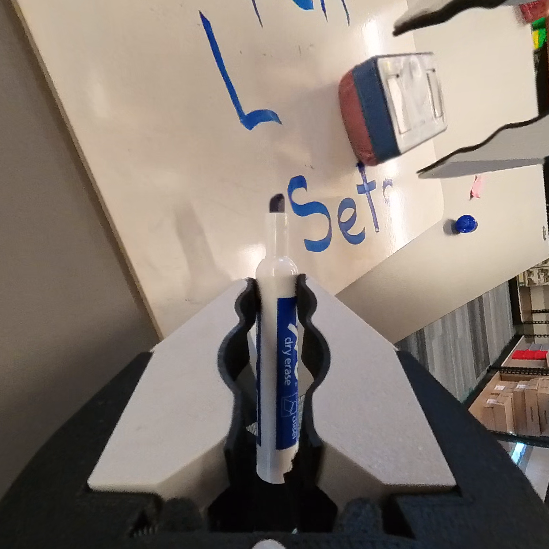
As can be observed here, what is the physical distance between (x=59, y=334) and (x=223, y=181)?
8.7 centimetres

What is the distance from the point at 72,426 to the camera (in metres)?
0.072

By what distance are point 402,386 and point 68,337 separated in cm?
9.5

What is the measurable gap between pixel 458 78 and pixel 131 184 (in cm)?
44.8

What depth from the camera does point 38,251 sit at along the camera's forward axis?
0.339 ft

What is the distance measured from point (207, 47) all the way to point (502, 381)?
356.7 centimetres

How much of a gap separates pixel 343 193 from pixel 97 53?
142 mm

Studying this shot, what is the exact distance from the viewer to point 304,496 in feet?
0.453

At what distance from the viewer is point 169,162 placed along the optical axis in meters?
0.138

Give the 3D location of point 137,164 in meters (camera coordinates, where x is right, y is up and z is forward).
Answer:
(-0.047, 0.036, 0.129)

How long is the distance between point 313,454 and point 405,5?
0.381 meters

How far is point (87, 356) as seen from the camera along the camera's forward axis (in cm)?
10.8

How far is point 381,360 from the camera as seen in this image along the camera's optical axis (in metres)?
0.090

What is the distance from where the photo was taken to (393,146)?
224 mm

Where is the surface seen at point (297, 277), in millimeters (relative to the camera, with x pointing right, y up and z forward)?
(9, -3, 133)

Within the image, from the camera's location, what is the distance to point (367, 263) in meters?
0.237

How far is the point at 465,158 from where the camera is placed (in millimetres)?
204

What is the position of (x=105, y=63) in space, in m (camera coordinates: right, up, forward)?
(-0.055, 0.067, 0.126)
